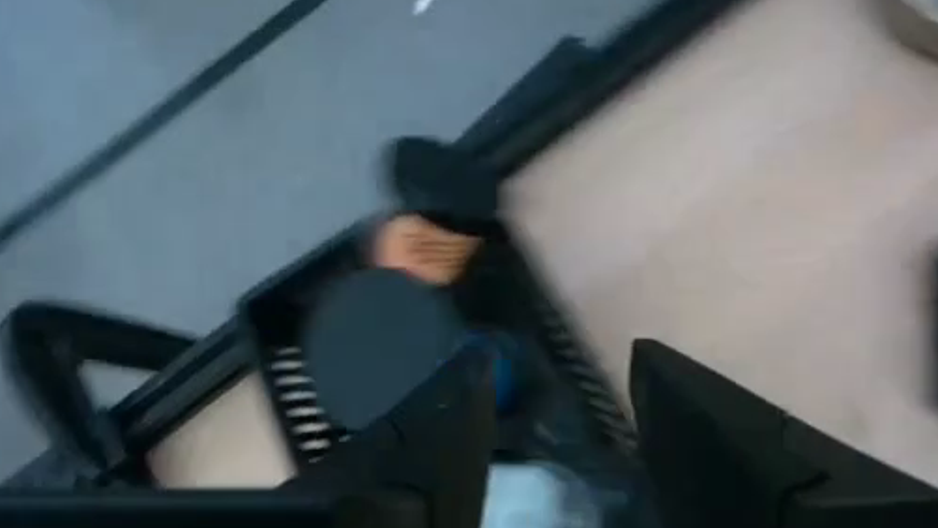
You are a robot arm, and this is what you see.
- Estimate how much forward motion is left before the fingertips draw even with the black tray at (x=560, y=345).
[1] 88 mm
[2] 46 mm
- 1
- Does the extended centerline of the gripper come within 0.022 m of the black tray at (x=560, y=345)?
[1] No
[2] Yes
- 1
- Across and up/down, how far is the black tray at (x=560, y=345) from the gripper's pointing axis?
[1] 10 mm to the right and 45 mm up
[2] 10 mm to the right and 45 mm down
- 2
